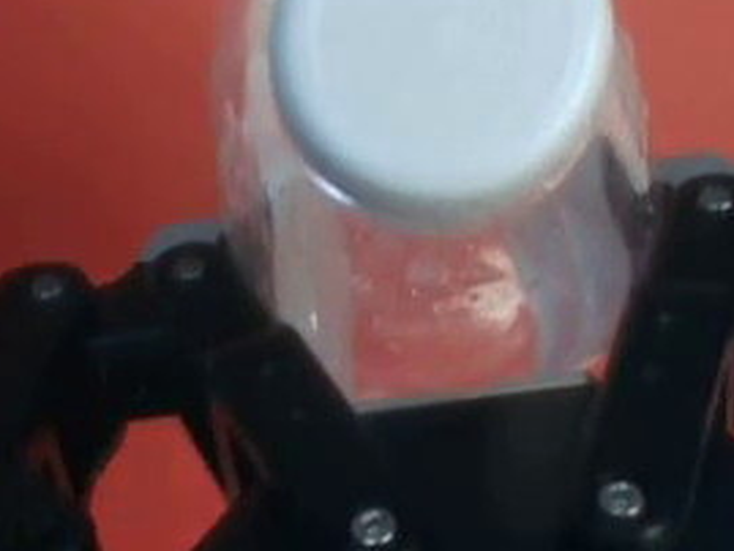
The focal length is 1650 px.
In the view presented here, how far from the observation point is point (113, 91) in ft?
1.333

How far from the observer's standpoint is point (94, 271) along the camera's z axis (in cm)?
41.4

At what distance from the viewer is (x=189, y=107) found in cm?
41.2

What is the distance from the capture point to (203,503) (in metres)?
0.435

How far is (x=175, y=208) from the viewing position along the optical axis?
16.42 inches
